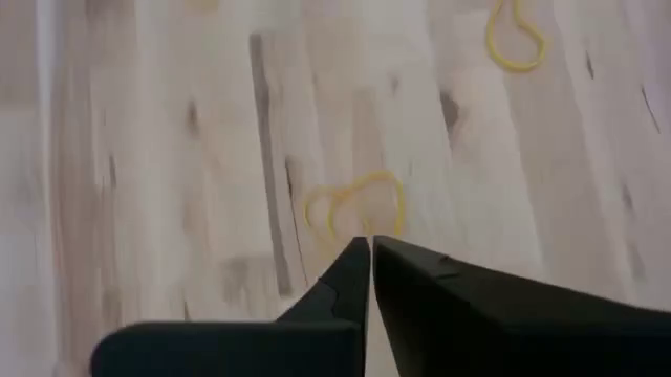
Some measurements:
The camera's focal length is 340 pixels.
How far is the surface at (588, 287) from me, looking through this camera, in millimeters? about 213 millimeters
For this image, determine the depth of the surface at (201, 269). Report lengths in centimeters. about 24.1 centimeters
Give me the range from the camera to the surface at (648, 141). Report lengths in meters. about 0.218 meters
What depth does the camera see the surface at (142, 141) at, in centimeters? about 25.8 centimeters
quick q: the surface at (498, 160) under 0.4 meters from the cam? yes
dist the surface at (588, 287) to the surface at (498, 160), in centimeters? about 9.7 centimeters
